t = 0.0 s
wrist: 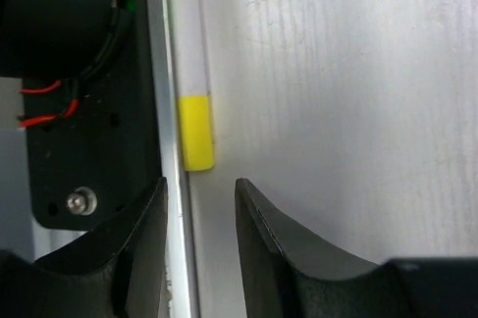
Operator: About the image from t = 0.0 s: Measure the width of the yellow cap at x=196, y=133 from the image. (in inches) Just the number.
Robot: 0.5
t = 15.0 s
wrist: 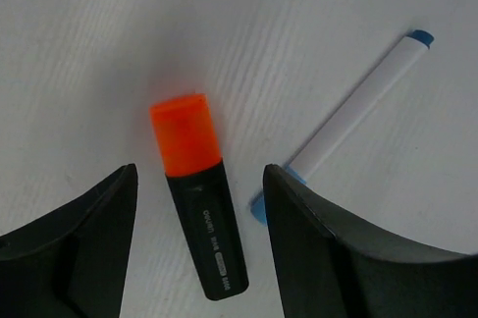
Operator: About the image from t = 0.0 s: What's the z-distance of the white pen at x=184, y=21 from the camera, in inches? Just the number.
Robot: 6.3
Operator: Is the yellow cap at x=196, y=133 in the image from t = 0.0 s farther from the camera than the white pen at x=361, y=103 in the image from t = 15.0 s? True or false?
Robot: false
